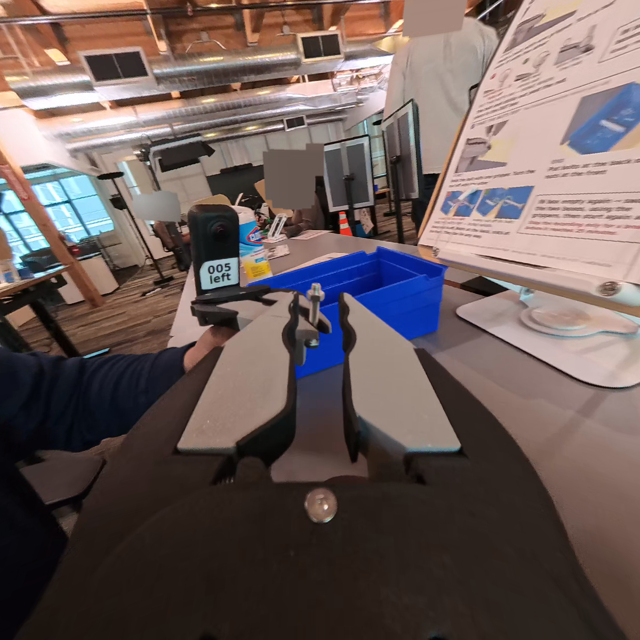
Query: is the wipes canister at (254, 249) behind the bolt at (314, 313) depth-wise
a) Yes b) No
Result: a
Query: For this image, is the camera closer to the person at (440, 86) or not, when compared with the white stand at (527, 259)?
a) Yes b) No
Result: b
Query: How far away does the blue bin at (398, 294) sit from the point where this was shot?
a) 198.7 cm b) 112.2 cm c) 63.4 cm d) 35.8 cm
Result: d
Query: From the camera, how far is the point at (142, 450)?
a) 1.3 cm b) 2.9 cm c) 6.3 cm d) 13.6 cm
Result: c
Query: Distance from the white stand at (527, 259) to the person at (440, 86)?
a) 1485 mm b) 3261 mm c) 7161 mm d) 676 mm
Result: a
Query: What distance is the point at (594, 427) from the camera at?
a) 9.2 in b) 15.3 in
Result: a
